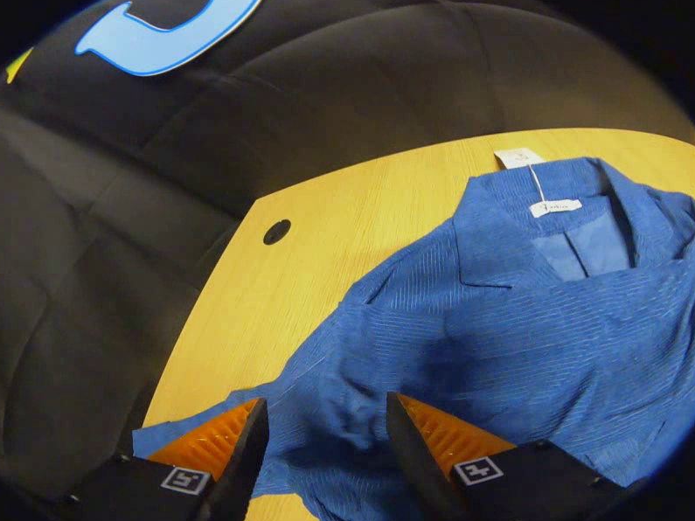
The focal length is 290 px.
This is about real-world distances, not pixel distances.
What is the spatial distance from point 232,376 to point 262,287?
13.7 centimetres

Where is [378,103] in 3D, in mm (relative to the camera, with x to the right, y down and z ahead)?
(49, -244, 325)

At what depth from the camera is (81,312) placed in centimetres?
59.7

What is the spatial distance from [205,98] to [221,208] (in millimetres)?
257

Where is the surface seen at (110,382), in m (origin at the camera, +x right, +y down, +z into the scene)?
(-0.830, 0.471, 0.627)

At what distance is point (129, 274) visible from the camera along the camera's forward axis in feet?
1.872

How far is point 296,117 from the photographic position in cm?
36.1

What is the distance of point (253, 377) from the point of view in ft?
0.858

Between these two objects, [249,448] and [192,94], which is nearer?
[249,448]

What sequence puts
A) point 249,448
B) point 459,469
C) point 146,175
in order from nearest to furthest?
point 459,469, point 249,448, point 146,175

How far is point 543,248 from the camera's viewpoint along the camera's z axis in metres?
0.177

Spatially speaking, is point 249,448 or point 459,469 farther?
point 249,448

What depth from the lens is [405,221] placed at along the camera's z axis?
0.284 m

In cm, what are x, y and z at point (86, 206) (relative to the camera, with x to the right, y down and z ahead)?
(-53.2, -15.1, 38.0)

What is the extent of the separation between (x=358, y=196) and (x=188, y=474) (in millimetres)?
359

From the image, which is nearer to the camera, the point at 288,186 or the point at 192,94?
the point at 192,94

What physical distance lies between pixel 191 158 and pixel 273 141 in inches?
5.63

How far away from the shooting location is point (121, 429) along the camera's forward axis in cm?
55.0

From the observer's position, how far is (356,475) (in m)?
0.130

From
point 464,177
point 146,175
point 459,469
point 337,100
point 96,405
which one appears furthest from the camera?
point 96,405

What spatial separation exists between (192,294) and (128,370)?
20.70 inches

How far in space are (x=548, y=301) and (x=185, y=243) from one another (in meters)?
0.643

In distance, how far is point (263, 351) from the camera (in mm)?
277
